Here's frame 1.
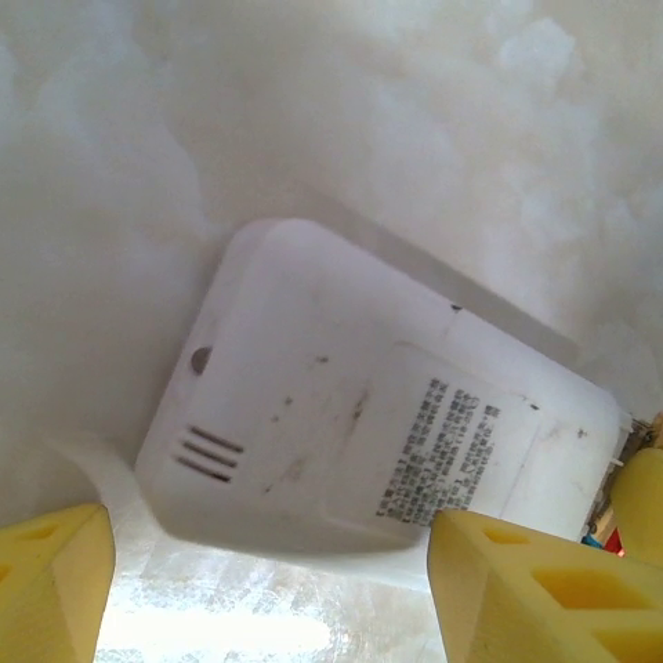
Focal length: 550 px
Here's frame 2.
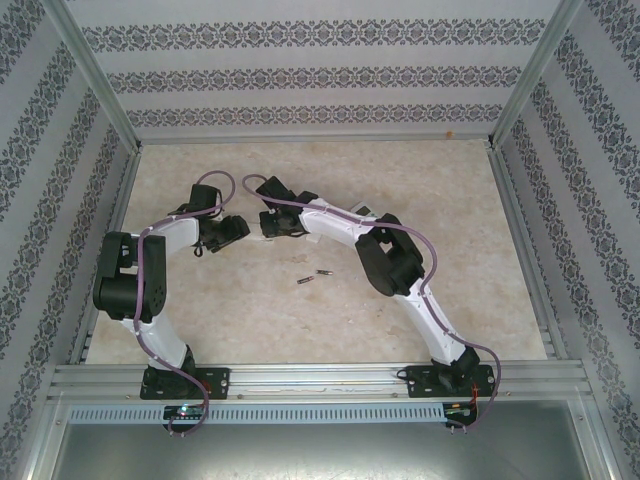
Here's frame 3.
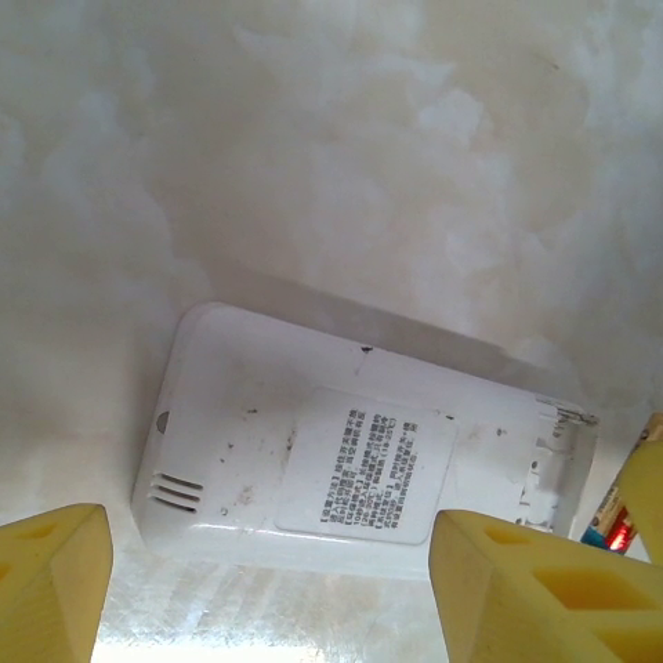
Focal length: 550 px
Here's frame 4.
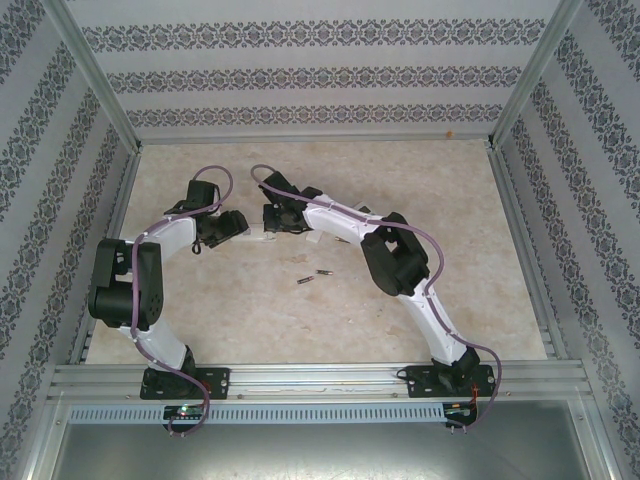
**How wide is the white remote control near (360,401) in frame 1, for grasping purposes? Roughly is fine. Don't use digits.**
forty-nine millimetres

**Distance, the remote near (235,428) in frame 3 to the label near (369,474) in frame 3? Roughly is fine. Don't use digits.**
thirty-three millimetres

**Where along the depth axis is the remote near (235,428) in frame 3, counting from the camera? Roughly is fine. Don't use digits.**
one hundred nine millimetres

